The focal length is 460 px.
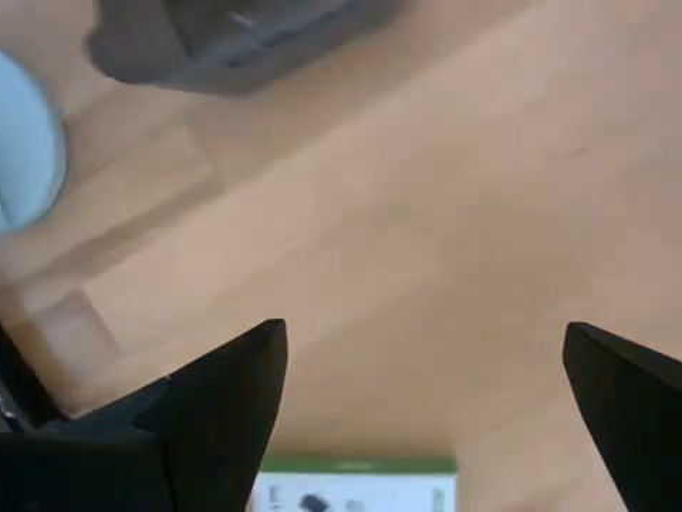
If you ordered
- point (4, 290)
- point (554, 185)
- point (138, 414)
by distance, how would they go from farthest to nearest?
point (4, 290) > point (554, 185) > point (138, 414)

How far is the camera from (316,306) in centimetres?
25.3

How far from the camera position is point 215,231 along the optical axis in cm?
25.3

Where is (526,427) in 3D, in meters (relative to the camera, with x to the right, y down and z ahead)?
(0.104, 0.096, 0.250)

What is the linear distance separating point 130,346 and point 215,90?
15.0 centimetres

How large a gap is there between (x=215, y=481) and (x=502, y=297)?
0.20 meters

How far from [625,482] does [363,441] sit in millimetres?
198

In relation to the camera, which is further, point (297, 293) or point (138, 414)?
point (297, 293)

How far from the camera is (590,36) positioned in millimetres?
216

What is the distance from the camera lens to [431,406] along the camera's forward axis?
0.26 m

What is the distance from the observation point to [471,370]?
0.816 ft

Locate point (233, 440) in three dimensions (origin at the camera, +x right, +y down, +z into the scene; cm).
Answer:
(-1.8, 3.1, 7.9)

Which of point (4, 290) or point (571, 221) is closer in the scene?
point (571, 221)

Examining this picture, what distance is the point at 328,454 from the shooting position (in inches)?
10.45

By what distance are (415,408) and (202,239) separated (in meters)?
0.15

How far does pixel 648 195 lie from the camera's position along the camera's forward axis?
0.735ft

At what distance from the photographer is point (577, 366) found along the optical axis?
9.5cm

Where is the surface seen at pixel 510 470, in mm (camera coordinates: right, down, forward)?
(97, 122, 255)

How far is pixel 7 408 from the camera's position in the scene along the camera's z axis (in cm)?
26.0

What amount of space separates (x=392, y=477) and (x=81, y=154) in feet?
0.80

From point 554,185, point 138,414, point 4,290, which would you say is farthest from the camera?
point 4,290

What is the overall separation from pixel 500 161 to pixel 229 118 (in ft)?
0.47
